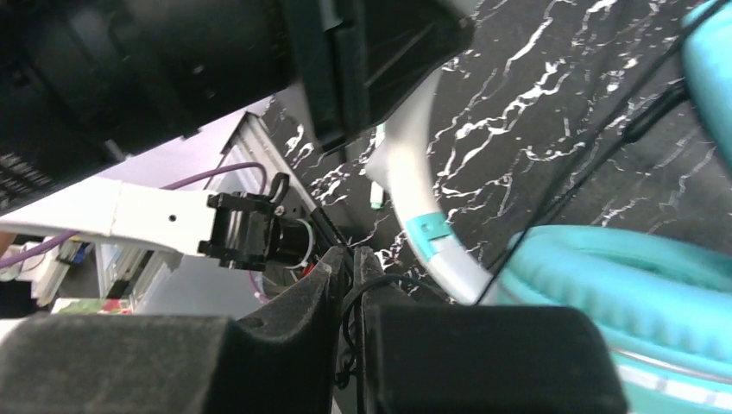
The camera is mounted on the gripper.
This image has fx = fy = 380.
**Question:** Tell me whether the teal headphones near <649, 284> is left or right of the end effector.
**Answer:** right

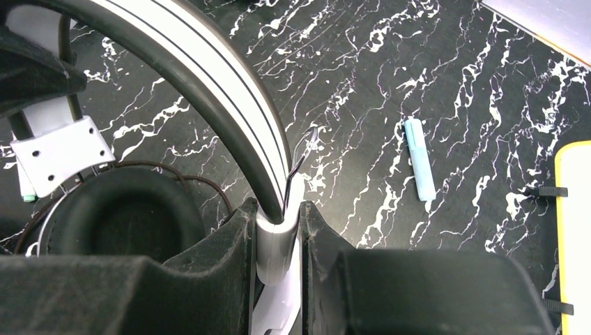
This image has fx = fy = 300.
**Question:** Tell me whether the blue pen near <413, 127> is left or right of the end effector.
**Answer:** right

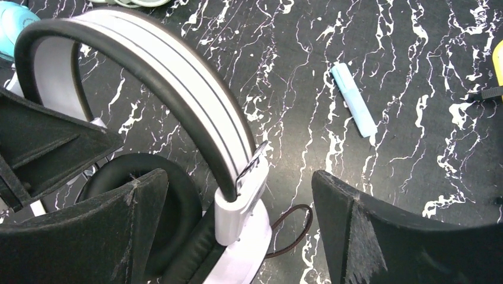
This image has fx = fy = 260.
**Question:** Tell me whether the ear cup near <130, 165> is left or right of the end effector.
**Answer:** left

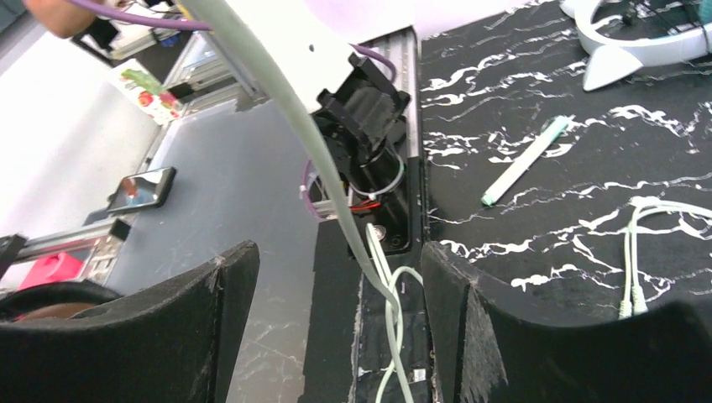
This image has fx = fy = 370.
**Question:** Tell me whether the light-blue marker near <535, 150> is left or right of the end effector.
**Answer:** right

